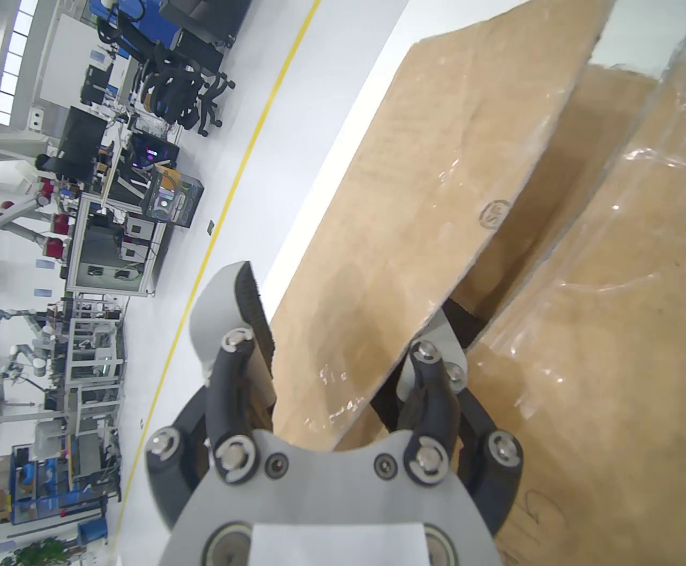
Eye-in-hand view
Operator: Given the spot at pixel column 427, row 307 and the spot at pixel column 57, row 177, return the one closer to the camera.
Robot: spot at pixel column 427, row 307
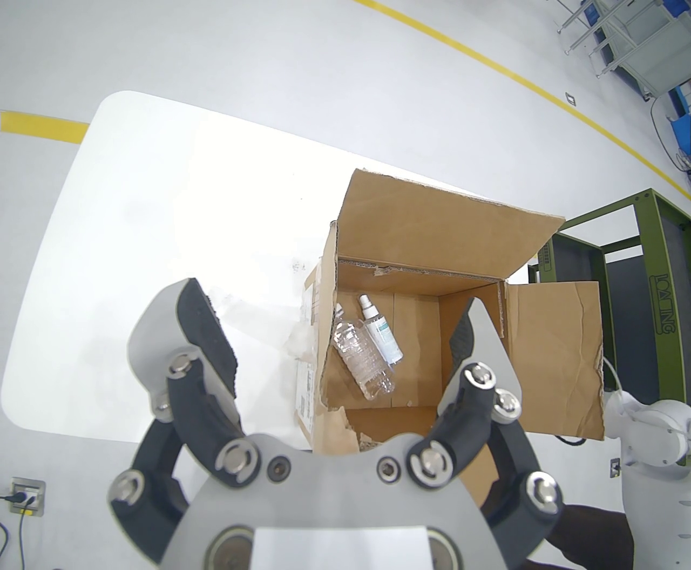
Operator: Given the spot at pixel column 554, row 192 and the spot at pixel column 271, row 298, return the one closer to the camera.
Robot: spot at pixel column 271, row 298
